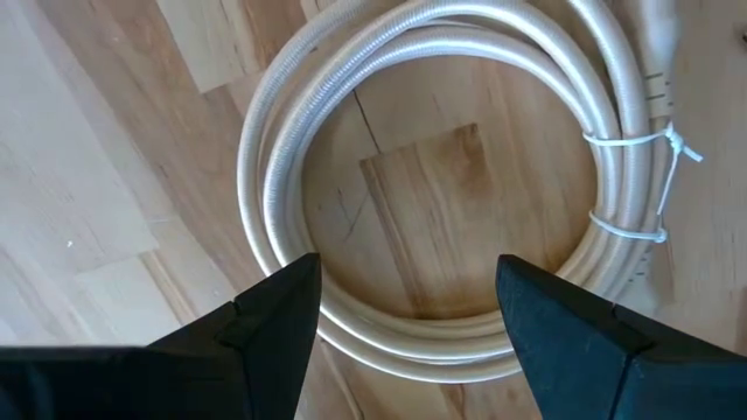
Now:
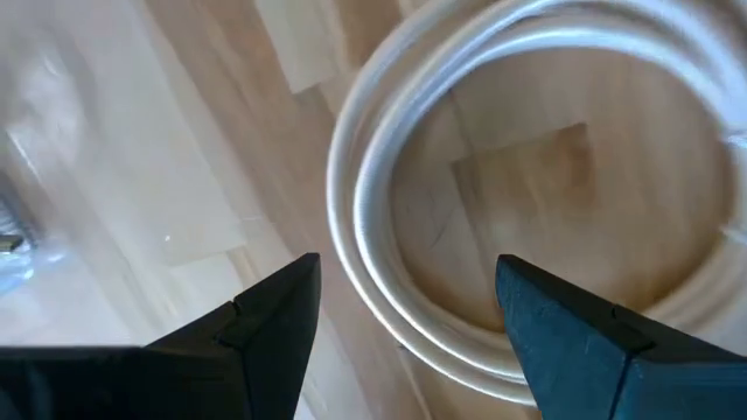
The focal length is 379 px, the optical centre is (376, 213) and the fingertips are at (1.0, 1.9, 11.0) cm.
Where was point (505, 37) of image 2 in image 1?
[399, 44]
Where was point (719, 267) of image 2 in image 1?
[588, 248]
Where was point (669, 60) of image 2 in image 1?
[536, 68]
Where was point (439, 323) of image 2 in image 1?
[356, 315]
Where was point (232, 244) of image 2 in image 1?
[144, 247]
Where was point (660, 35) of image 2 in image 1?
[527, 47]
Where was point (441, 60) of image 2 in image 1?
[342, 62]
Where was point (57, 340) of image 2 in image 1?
out of view
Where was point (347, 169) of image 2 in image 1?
[257, 168]
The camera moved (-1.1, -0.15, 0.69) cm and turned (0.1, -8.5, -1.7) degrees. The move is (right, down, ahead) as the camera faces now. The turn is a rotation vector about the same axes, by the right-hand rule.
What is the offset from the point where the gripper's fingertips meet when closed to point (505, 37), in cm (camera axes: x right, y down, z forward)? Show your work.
In image 1: (399, 44)
Lens distortion: small
Without the rotation = (399, 44) rotated by (-0.1, 8.5, 1.7) degrees = (461, 43)
Disparity in x = 461 - 505 = -44 px
Pixels from centre = 461 - 376 = 85 px
Depth = (focal length * move right - pixels from centre * move ahead) / disparity = (379 * (-1.1) - 85 * 0.69) / (-44) = (-416.9 - 58.65) / (-44) = -475.55 / (-44) = 10.8 cm
Right of the camera = (x - centre x) * depth / focal length = (505 - 376) * 10.8 / 379 = 3.7 cm
Down from the camera = (y - centre y) * depth / focal length = (37 - 213) * 10.8 / 379 = -5.0 cm
From the fingertips = (right, down, depth) - fingertips = (3.7, -5.0, 10.8) - (1.0, 1.9, 11.0) = (2.7, -6.9, -0.2) cm
If I closed now, would that point be between the fingertips? no
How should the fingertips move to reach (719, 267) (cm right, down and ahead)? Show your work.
In image 1: (588, 248)
Lens distortion: small
Without the rotation = (588, 248) rotated by (-0.1, 8.5, 1.7) degrees = (668, 260)
Disparity in x = 668 - 719 = -51 px
Pixels from centre = 668 - 376 = 292 px
Depth = (focal length * move right - pixels from centre * move ahead) / disparity = (379 * (-1.1) - 292 * 0.69) / (-51) = (-416.9 - 201.48) / (-51) = -618.38 / (-51) = 12.1 cm
Right of the camera: about 11.1 cm
Down from the camera: about 1.8 cm
From the fingertips = (right, down, depth) - fingertips = (11.1, 1.8, 12.1) - (1.0, 1.9, 11.0) = (10.1, -0.1, 1.1) cm
If I closed now, would that point be between the fingertips? no
